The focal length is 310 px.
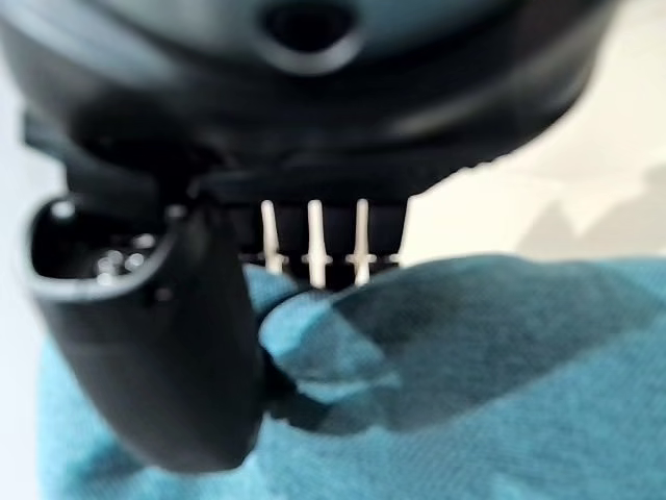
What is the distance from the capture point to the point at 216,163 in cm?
6.4

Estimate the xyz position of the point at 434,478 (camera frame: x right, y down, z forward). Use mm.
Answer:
(30, 64, 92)

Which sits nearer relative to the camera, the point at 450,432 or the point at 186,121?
the point at 186,121

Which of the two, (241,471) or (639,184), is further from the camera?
(639,184)

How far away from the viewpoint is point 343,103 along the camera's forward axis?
0.178ft

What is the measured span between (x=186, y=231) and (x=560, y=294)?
0.11 m

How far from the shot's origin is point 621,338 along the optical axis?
9.2 centimetres

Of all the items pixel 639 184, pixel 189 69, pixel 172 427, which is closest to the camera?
pixel 189 69

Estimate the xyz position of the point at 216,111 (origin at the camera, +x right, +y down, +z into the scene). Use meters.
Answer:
(-0.020, -0.025, 0.054)

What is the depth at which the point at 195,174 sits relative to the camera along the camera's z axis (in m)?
0.07

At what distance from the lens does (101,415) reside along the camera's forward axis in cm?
7.5

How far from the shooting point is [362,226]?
11.8cm

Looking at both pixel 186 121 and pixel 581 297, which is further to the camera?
pixel 581 297

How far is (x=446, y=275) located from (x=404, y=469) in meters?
0.06

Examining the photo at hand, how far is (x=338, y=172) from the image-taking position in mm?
72

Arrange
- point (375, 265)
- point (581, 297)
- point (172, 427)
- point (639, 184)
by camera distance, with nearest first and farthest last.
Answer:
point (172, 427) < point (581, 297) < point (375, 265) < point (639, 184)

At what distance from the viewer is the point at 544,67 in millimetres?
55

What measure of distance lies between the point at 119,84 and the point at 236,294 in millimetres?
49

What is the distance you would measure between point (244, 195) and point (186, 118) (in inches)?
1.17

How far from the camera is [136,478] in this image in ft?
0.34

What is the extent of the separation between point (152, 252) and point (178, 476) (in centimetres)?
8.2

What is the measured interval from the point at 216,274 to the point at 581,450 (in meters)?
0.11

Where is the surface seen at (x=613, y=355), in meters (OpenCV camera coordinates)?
(0.081, 0.028, 0.091)
